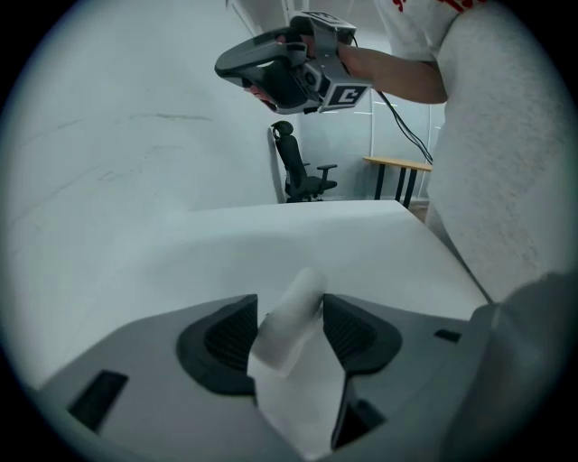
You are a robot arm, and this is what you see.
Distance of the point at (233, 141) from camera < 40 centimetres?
No.
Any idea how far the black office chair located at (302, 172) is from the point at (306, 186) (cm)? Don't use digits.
Eighteen centimetres.
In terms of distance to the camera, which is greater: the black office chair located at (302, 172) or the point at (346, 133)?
The point at (346, 133).
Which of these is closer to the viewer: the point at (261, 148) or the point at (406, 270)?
The point at (406, 270).
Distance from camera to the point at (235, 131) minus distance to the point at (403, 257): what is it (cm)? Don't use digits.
Forty-five centimetres.
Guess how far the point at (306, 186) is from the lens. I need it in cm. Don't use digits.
One hundred seventy-one centimetres.
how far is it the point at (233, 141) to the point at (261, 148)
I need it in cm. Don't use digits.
Forty-eight centimetres.
